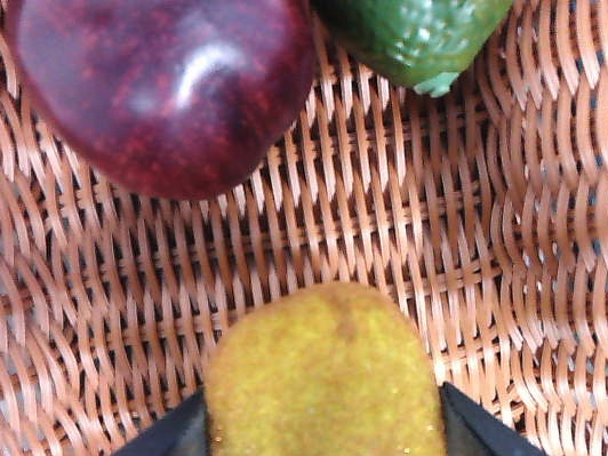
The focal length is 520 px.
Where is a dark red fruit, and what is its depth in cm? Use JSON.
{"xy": [174, 94], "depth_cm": 9.1}
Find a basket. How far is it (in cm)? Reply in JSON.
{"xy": [511, 206], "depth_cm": 14.6}
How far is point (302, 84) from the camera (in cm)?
10.8
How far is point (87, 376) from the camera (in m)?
0.158
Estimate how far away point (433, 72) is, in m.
0.115
